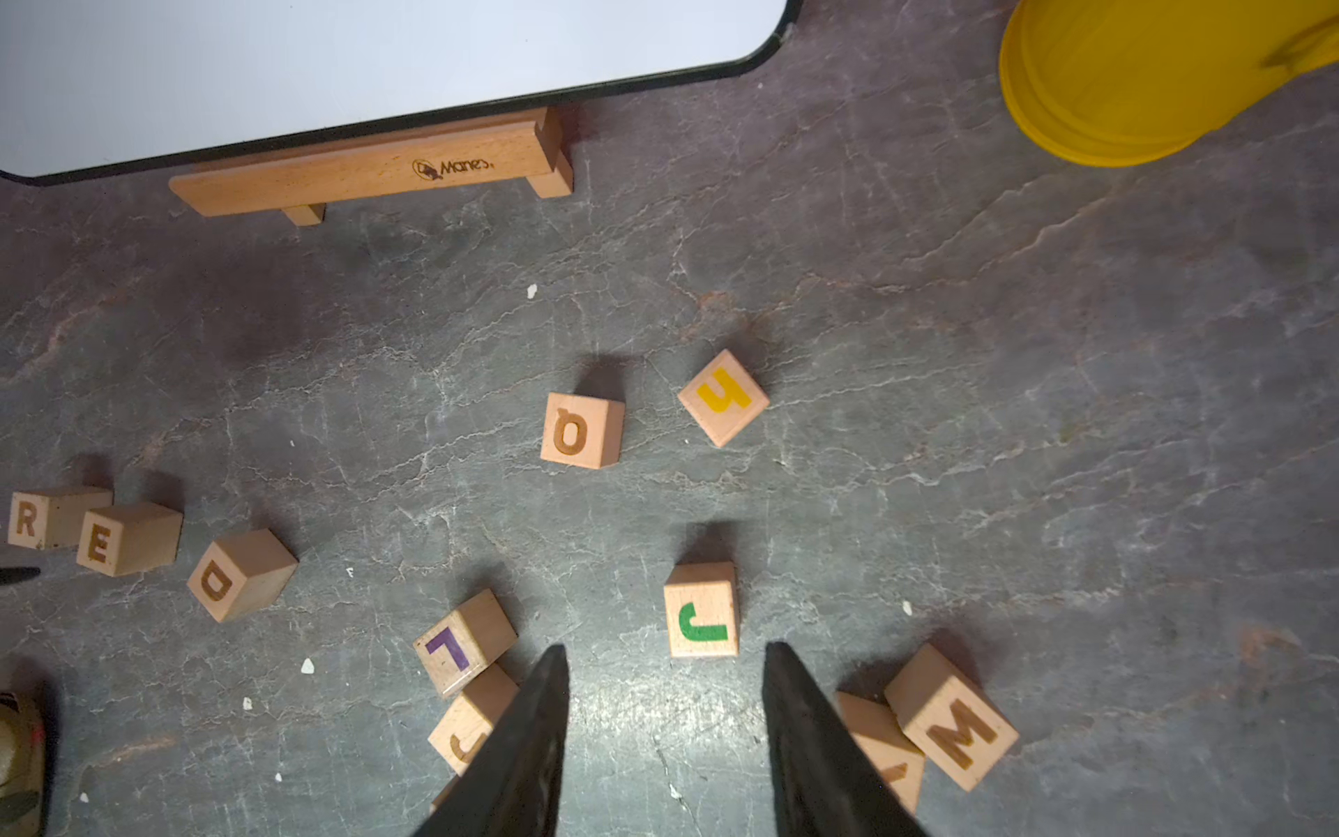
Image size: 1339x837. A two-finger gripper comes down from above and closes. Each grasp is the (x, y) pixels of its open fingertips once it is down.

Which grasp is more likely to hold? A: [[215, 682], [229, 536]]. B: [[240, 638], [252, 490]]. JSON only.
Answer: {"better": "B", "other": "slips"}

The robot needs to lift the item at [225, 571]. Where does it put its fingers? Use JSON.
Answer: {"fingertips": [[227, 530], [296, 603]]}

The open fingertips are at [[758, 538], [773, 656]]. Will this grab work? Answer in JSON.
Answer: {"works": false, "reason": "slips"}

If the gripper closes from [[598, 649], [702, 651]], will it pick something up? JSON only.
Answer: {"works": false, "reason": "finger_hits_object"}

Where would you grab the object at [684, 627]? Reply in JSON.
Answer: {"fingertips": [[653, 603], [761, 597]]}

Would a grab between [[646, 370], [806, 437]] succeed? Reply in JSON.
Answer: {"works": true}

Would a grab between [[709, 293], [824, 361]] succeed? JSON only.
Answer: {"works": false, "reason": "misses"}

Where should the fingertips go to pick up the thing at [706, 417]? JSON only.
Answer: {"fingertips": [[684, 438], [768, 363]]}

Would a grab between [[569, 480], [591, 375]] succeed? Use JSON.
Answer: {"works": true}

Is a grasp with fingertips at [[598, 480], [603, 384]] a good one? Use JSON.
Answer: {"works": true}

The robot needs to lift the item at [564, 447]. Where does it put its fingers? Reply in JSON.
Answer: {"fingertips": [[536, 392], [650, 471]]}

